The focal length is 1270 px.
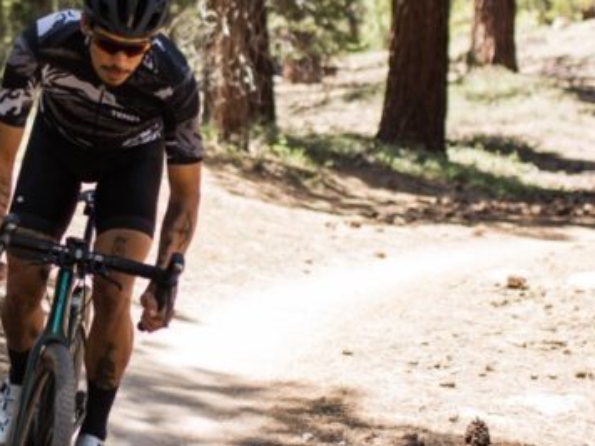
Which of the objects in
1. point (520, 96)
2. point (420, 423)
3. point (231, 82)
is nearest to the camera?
point (420, 423)

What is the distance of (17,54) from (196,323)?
5208mm

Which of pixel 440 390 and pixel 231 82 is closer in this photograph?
pixel 440 390

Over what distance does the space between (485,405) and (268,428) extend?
140cm

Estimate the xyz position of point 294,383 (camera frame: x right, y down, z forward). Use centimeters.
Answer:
(-2, 107, 854)

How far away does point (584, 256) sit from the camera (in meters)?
13.0

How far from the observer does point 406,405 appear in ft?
26.1

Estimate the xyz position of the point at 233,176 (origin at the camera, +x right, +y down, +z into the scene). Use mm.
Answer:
(-816, -589, 16141)

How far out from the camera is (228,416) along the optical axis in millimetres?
7693

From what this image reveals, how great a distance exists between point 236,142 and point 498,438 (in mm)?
10900

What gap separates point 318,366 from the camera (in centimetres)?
899

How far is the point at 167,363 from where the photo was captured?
8.78 m

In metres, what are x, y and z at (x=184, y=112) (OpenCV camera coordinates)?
(-0.47, -0.46, 5.35)

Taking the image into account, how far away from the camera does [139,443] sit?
7.00 m

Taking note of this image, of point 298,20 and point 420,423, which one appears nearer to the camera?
point 420,423

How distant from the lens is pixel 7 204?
5.48 meters

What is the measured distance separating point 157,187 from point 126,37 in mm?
1018

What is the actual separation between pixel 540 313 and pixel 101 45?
6.29 metres

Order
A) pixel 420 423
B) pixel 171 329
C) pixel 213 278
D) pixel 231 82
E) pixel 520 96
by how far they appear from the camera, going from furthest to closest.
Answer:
1. pixel 520 96
2. pixel 231 82
3. pixel 213 278
4. pixel 171 329
5. pixel 420 423

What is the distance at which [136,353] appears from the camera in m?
8.91

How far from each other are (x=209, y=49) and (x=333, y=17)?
4622 millimetres

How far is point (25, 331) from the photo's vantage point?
213 inches
